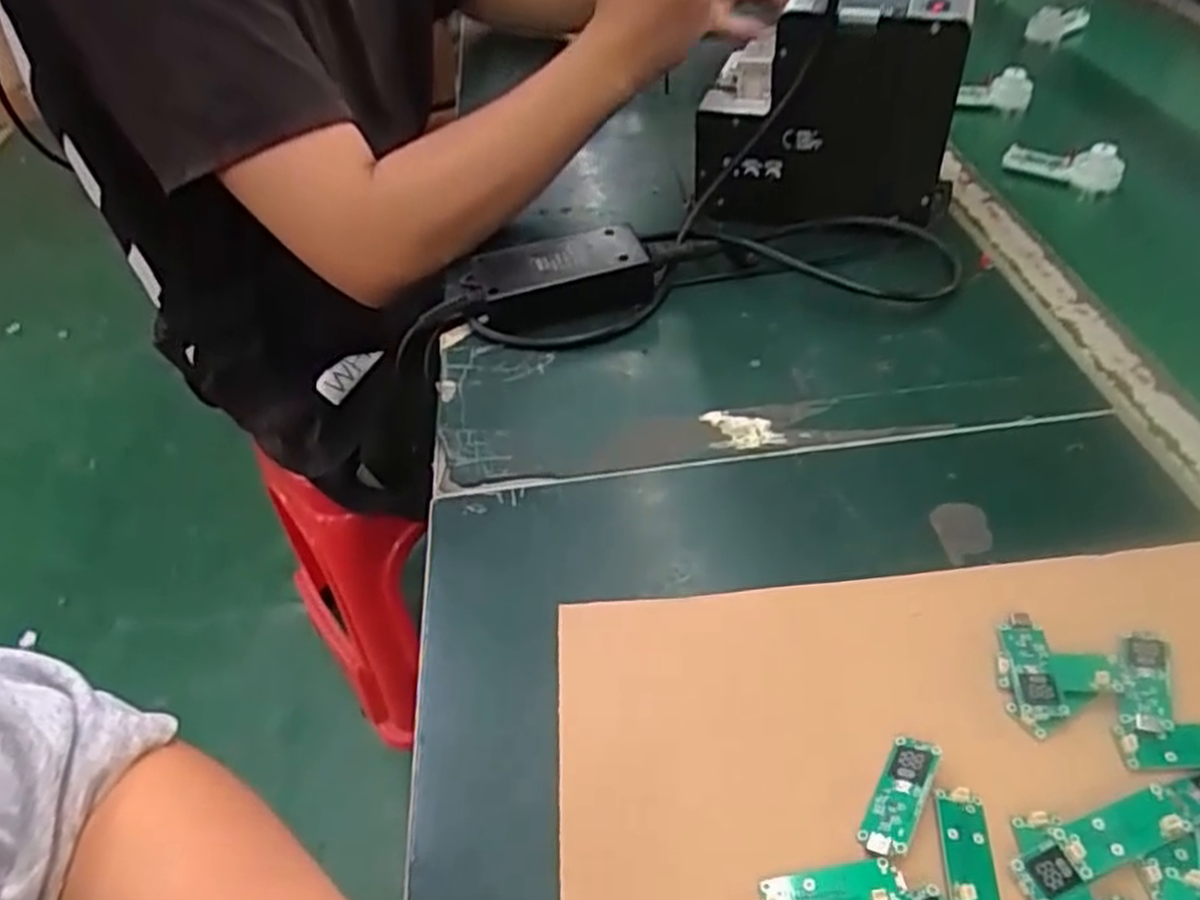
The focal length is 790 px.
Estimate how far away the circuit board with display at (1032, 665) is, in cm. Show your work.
Opposite edges: (1007, 617), (1048, 732)
Actual size: about 5.3 cm
Size in the image = sqrt((1048 - 1007)^2 + (732 - 617)^2) = 122 px
Distance = focal length * actual size / size in the image = 790 * 5.3 / 122 = 34.3 cm
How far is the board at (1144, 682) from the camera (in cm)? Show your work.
Opposite edges: (1141, 632), (1146, 731)
Actual size: about 4.2 cm
Size in the image = sqrt((1146 - 1141)^2 + (731 - 632)^2) = 99 px
Distance = focal length * actual size / size in the image = 790 * 4.2 / 99 = 33.5 cm
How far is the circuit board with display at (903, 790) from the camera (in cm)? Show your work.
Opposite edges: (920, 739), (877, 857)
Actual size: about 4.9 cm
Size in the image = sqrt((920 - 877)^2 + (857 - 739)^2) = 126 px
Distance = focal length * actual size / size in the image = 790 * 4.9 / 126 = 30.7 cm
